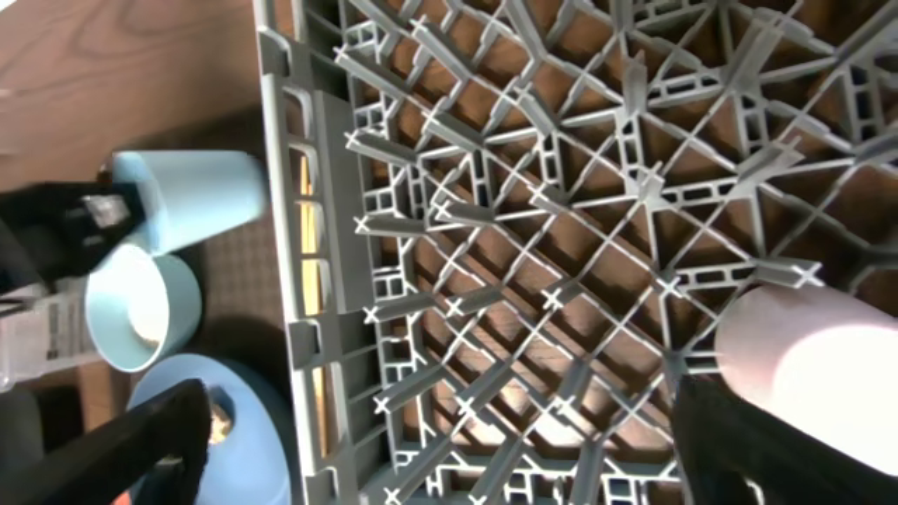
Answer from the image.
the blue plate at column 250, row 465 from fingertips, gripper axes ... 7.2 in to the left, then 11.3 in down, then 9.0 in forward
